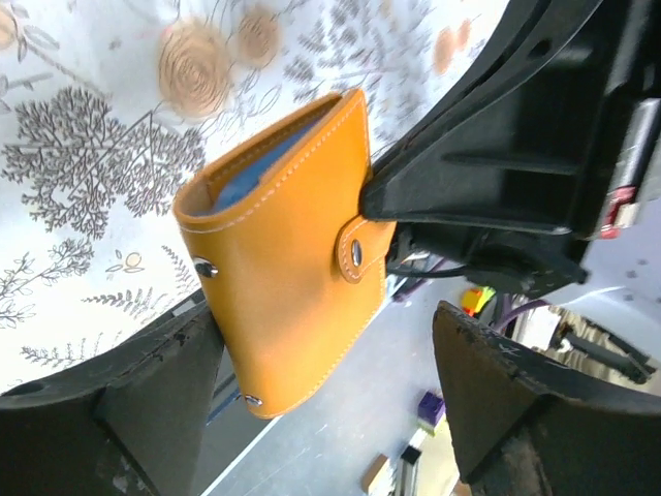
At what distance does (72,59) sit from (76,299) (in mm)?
97

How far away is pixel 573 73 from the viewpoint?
0.154 meters

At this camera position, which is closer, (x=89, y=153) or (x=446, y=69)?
(x=89, y=153)

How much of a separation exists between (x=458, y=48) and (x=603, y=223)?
30.6cm

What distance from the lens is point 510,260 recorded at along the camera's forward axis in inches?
13.71

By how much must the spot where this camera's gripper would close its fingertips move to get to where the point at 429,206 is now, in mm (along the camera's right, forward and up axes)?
(39, 19, 36)

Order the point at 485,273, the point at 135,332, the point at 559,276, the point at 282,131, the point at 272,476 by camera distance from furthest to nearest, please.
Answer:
the point at 272,476 → the point at 485,273 → the point at 559,276 → the point at 135,332 → the point at 282,131

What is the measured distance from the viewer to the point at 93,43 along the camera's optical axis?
6.49 inches

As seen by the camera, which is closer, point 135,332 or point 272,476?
point 135,332

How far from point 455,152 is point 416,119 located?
0.241 meters

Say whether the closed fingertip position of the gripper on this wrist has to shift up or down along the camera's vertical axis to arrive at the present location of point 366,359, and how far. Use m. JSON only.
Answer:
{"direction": "down", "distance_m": 0.096}

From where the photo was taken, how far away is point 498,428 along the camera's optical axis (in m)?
0.091

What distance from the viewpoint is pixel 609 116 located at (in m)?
0.149

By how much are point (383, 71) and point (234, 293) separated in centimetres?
25.5

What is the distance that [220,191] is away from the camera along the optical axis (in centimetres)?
11.6

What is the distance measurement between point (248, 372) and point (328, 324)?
3.5cm

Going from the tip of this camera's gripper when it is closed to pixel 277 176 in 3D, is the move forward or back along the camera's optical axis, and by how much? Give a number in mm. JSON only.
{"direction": "back", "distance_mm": 35}

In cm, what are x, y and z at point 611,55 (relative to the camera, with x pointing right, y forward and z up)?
(9.2, 14.3, 6.3)

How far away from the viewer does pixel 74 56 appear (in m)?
0.161

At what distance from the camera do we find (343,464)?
20.08 inches

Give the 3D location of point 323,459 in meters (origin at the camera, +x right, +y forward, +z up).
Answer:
(-0.007, 0.460, -0.221)

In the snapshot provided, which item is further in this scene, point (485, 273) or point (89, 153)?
point (485, 273)

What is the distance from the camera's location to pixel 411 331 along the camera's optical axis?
0.552 meters

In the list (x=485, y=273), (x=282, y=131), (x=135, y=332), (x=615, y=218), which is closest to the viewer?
(x=282, y=131)

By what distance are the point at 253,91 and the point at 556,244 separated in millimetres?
253

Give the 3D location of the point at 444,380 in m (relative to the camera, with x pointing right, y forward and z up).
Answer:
(0.035, 0.133, -0.040)

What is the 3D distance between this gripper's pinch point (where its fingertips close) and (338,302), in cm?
1.7
